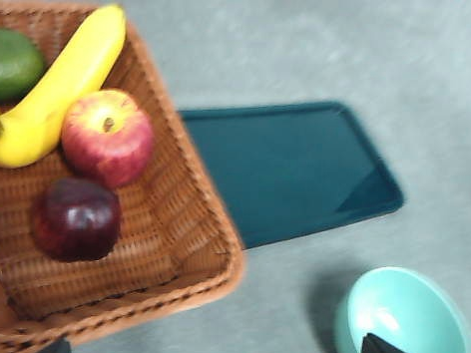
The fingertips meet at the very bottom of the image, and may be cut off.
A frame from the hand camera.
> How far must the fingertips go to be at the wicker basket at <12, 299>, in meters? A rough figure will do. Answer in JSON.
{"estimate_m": 0.24}
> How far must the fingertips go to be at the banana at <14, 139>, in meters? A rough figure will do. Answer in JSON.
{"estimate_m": 0.26}
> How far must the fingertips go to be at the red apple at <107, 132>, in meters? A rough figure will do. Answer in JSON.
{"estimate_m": 0.25}
